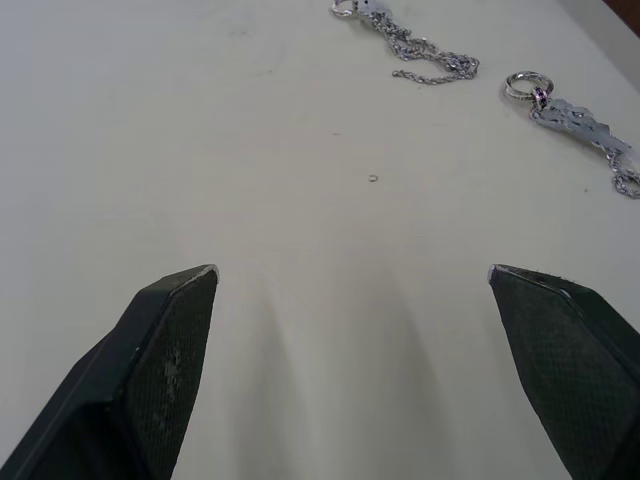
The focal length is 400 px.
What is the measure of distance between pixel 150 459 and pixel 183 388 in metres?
0.015

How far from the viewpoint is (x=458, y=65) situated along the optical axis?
17.9cm

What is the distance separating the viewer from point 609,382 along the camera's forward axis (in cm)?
6.0

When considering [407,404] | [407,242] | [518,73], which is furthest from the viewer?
[518,73]

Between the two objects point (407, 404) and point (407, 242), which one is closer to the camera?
point (407, 404)

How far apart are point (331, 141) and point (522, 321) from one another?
0.359 feet

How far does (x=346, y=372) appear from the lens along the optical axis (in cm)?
12.5

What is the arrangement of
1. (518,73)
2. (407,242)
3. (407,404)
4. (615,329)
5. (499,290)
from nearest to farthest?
(615,329) → (499,290) → (407,404) → (407,242) → (518,73)

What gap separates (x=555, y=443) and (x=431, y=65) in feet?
0.537

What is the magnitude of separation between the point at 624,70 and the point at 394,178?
12.1cm

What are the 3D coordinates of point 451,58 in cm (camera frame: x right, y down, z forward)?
(6.0, -8.3, 18.1)

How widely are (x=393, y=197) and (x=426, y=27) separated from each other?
0.335 ft

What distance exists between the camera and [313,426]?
0.390 feet

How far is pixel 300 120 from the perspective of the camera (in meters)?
0.174

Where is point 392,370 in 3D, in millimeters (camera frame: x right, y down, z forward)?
(23, 42, 124)

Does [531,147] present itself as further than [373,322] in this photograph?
Yes

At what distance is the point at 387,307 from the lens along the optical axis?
0.438 feet

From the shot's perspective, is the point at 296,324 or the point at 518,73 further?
the point at 518,73

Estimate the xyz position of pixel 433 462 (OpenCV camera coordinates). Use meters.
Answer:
(0.032, 0.063, 0.109)

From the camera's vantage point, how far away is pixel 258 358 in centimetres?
12.9

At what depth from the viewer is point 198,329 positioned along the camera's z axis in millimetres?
86

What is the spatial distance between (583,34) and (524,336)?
0.177 meters

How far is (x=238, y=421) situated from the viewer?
0.120 metres
